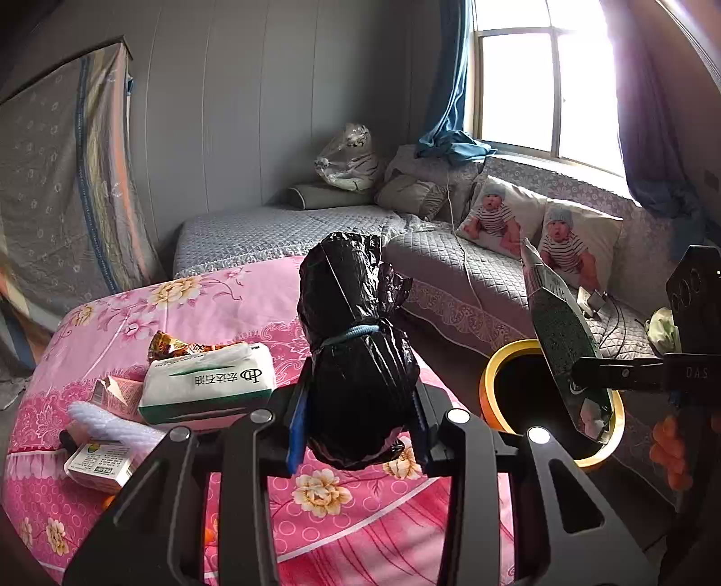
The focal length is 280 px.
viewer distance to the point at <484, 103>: 5 feet.
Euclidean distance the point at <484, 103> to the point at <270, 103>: 5 feet.
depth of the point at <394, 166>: 6 feet.
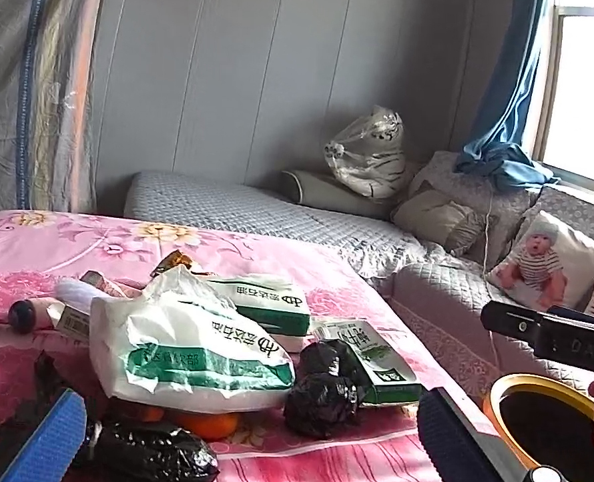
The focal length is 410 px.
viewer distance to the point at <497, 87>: 6 feet.
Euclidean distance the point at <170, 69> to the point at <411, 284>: 5 feet.
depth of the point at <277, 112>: 7 feet.
